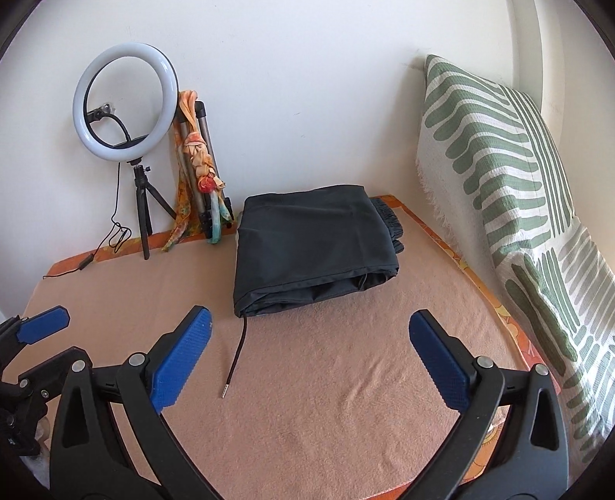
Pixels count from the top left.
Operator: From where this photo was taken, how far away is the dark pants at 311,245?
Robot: Roughly 35.6 cm.
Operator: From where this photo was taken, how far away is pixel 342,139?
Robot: Roughly 53.1 cm.
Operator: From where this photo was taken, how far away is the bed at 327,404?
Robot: Roughly 23.7 cm.
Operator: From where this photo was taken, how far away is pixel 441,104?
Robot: Roughly 41.1 cm.
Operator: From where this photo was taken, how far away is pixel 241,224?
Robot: Roughly 42.3 cm.
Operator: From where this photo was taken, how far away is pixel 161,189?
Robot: Roughly 48.6 cm.
